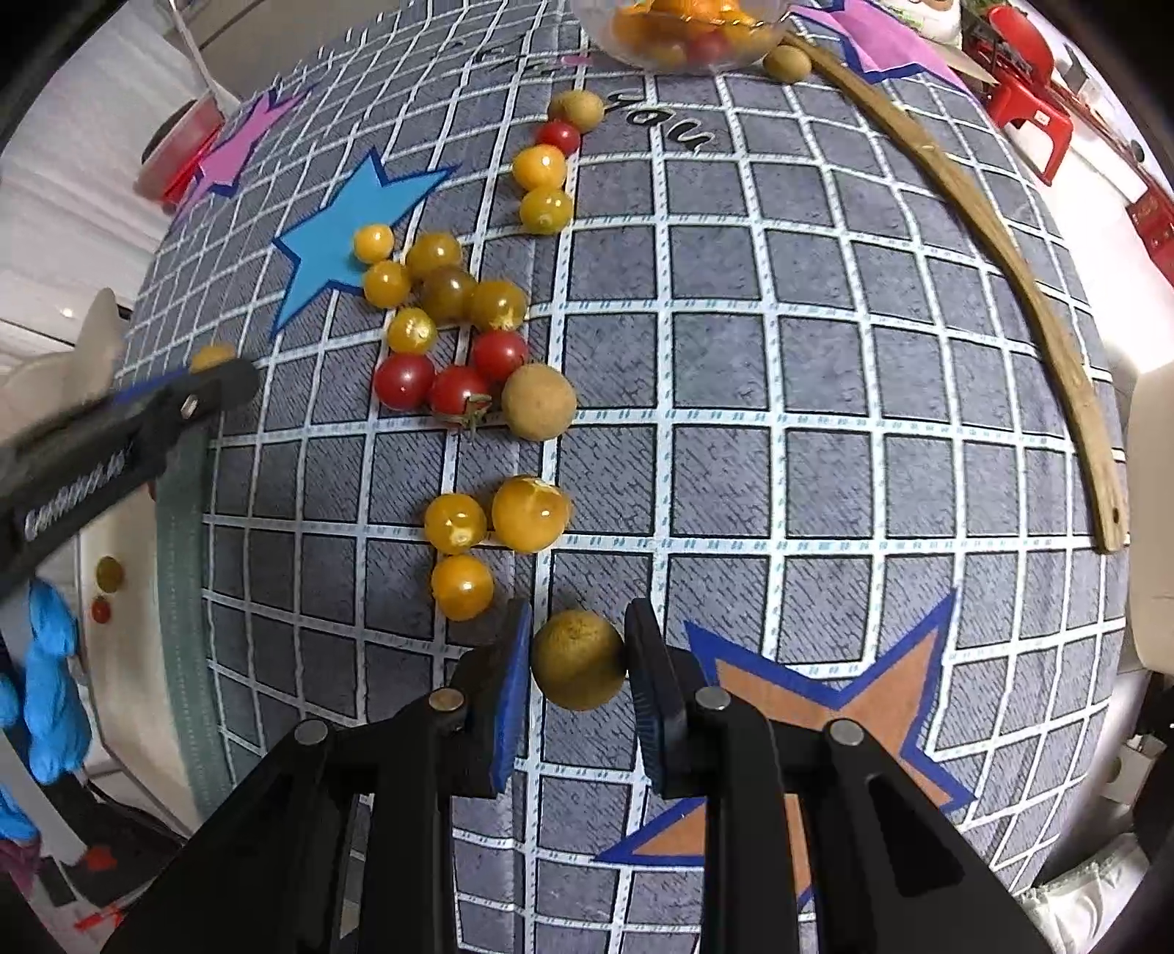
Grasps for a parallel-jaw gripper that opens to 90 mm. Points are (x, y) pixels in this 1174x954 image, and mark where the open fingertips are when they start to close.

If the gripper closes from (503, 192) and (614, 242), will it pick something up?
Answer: No

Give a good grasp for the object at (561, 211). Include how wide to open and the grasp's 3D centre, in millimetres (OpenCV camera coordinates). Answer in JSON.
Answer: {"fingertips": [[500, 237], [600, 201]], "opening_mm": 44, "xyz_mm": [-11, -116, 160]}

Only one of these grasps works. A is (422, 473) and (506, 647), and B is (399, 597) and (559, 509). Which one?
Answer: A

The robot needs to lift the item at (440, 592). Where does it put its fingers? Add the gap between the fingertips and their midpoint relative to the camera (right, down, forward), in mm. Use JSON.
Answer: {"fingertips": [[453, 459], [481, 654]], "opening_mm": 70, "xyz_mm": [-39, 20, 153]}

